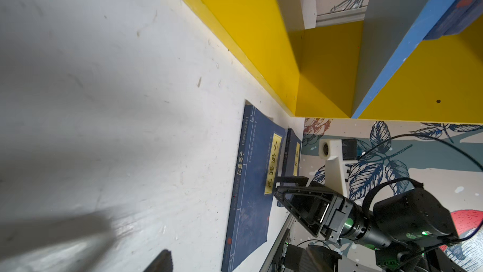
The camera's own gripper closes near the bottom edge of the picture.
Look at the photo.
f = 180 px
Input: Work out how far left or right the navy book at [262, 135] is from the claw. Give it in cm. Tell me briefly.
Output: For the navy book at [262, 135]: 4.0 cm right.
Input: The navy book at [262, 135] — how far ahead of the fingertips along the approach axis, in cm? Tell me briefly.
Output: Approx. 17.4 cm.
